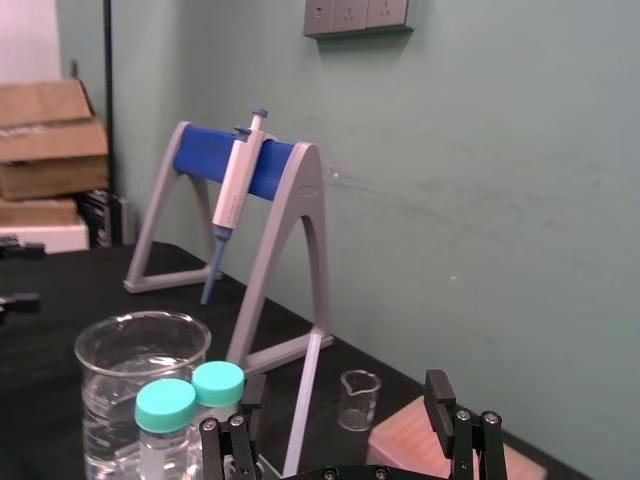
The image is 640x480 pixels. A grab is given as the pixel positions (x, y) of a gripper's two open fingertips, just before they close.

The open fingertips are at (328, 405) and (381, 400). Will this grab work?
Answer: Yes

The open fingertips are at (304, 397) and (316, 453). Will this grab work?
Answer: No

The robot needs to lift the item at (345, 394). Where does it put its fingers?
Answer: [[328, 398], [385, 412]]

